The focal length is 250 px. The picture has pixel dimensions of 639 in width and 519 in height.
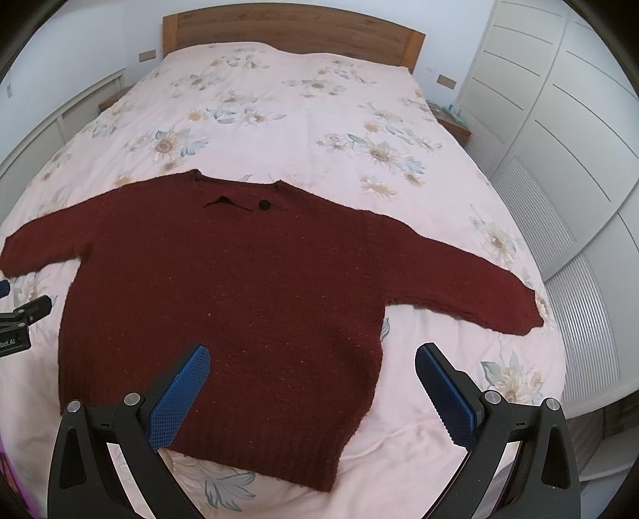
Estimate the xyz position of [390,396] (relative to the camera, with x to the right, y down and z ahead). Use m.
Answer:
(0.097, 0.162, 0.280)

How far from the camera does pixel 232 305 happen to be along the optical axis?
0.304 m

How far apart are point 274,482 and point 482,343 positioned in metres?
0.379

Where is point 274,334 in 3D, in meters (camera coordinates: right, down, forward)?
(-0.051, 0.077, 0.294)

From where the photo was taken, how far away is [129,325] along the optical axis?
256 mm

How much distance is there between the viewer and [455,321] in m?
0.355

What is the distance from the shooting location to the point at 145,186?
1.249 feet

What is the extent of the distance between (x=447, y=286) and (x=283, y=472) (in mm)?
369

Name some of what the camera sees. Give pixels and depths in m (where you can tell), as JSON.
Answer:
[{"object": "wooden headboard", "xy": [291, 28]}, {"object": "floral bedspread", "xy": [279, 100], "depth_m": 0.725}]

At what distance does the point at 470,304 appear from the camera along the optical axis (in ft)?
1.202

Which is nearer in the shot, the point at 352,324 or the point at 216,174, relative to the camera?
the point at 352,324

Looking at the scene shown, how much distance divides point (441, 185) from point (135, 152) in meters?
0.820

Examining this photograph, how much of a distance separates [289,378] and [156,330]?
0.600 ft

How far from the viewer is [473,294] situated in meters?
0.380

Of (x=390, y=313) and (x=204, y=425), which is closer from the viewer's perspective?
(x=204, y=425)

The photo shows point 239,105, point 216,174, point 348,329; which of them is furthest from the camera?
point 239,105

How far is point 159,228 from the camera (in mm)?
336

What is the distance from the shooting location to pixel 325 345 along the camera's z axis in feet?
0.969
